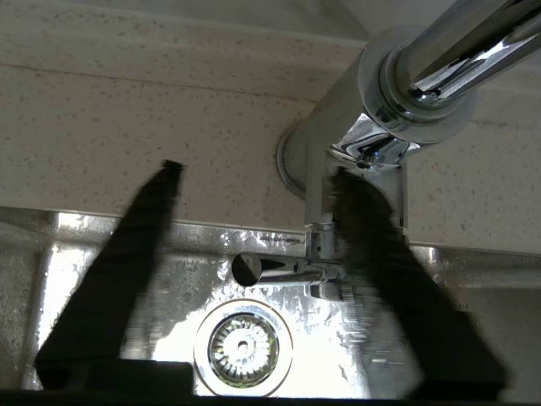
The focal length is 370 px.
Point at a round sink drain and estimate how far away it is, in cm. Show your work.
Pixel: (244, 345)
Edges: (194, 347), (292, 347)
Apparent size = 292 - 194 = 98 px
Actual size ≈ 11.8 cm
Distance from the camera = focal length · actual size / apparent size = 370 · 11.8 / 98 = 44.6 cm
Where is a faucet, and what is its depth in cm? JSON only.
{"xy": [397, 105], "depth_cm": 13.0}
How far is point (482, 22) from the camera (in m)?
0.094
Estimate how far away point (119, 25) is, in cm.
21.4
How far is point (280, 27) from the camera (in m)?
0.211
